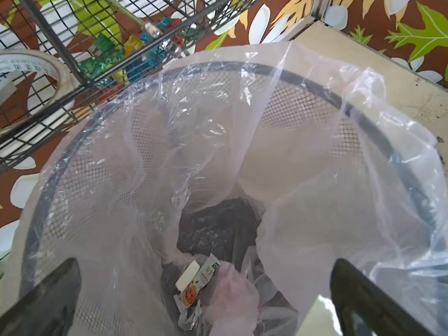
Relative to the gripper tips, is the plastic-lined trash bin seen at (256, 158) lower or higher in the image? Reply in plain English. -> In the image, the plastic-lined trash bin seen at (256, 158) appears higher than the gripper tips.
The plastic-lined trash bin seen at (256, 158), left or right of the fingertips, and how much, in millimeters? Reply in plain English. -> In the left-right direction, the plastic-lined trash bin seen at (256, 158) is displaced from the claw by 50 millimeters right.
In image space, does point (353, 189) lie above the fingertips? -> Yes.
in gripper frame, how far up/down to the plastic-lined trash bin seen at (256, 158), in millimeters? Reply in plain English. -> For the arm to point straight at the plastic-lined trash bin seen at (256, 158), its up/down shift in gripper coordinates is 46 millimeters down.
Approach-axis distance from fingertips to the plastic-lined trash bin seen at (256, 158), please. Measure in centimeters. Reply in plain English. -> The axial distance from the jaws to the plastic-lined trash bin seen at (256, 158) is 14.7 centimeters.
